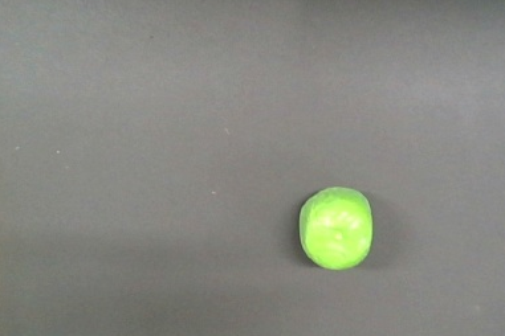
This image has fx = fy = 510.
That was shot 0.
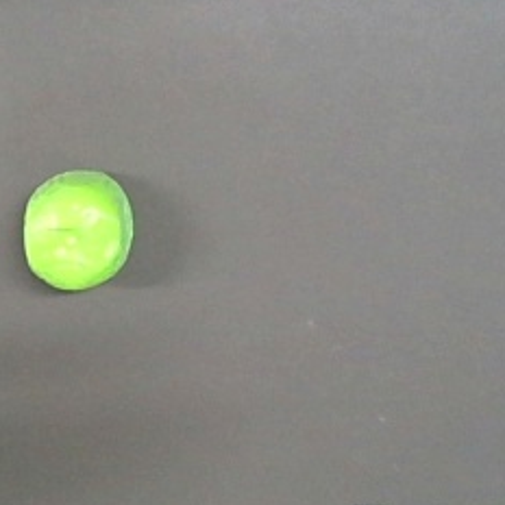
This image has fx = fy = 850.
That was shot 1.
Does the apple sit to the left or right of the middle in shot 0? Right
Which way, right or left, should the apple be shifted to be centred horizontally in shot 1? Right
